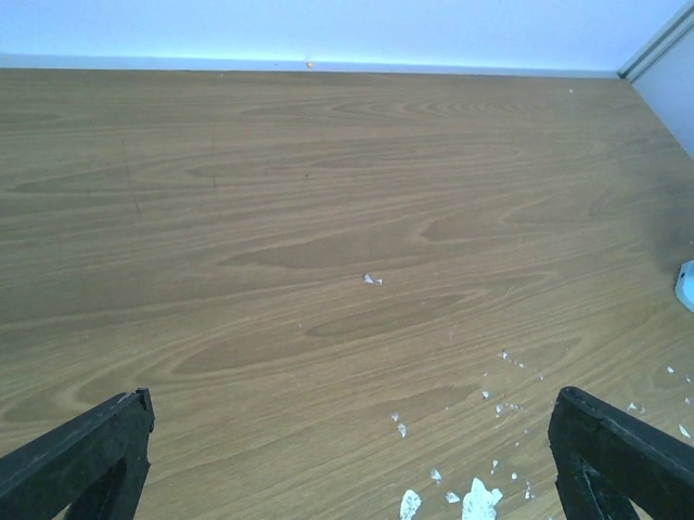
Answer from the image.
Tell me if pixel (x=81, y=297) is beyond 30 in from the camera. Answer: No
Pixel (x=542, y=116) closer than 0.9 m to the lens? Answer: Yes
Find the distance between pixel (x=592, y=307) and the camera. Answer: The depth is 443 mm.
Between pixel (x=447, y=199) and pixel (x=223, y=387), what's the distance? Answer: I get 290 mm.
